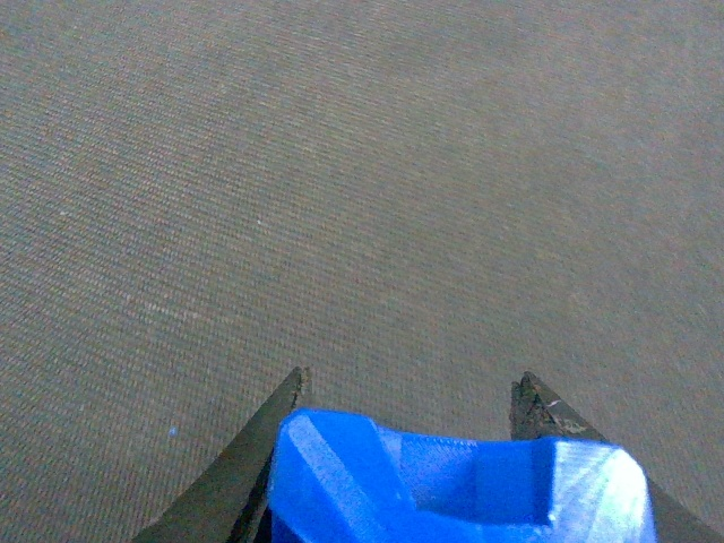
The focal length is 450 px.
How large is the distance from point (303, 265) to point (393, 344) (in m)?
0.040

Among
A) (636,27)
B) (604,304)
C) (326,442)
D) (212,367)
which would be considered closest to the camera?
(326,442)

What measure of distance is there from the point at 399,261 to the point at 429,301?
17 mm

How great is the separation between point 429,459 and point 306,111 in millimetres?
147

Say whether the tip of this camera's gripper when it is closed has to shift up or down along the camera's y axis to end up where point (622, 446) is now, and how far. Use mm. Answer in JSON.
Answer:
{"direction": "down", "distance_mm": 28}

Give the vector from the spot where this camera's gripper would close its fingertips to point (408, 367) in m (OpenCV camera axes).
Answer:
(0.002, 0.004, 0.040)

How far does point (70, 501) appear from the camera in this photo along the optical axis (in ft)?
0.386

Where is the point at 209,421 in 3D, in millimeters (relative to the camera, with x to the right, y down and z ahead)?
(-48, 41, 131)

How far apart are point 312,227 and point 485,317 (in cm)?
6.6

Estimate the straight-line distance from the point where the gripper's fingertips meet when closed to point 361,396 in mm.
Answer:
40

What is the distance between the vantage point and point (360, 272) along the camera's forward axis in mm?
152

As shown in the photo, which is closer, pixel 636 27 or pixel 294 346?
pixel 294 346

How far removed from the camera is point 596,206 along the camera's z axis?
0.562 ft

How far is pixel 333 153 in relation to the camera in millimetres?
171

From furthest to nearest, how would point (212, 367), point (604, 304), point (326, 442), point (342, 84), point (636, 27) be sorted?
point (636, 27) > point (342, 84) > point (604, 304) > point (212, 367) > point (326, 442)

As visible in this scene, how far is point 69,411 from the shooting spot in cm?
12.7

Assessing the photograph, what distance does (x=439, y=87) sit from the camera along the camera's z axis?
190 mm

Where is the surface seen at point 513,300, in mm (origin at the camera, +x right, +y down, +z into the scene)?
(47, 7, 153)

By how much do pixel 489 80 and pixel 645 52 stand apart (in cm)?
8.0

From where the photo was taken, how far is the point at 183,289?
14.4cm

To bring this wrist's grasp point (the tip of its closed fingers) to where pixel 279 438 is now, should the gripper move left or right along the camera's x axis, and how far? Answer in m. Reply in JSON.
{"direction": "left", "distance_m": 0.022}

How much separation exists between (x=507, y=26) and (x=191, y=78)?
14.4 centimetres

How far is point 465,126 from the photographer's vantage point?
18.2 cm

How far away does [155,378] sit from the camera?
0.132m

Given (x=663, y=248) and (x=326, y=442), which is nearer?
(x=326, y=442)

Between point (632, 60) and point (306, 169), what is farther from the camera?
point (632, 60)

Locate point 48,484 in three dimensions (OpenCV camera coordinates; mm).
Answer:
(-87, 54, 119)
